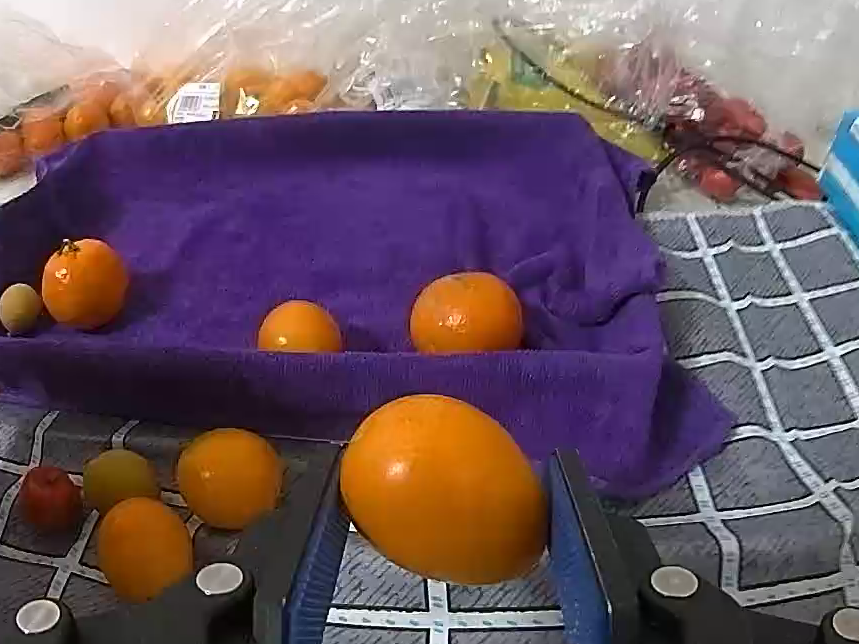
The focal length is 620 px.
Question: Which of the image's two halves, left or right, should you print if you want the small red fruit at (48, 495) in the print?
Answer: left

Question: If an editor dragged the two together until they overlapped, respecting occlusion by depth, which of the small red fruit at (48, 495) or the oval orange fruit at (437, 486) would get covered?
Answer: the small red fruit

Question: Which direction, left or right, in the image should the oval orange fruit at (437, 486) be carried to place it onto the small red fruit at (48, 495)?
Answer: left

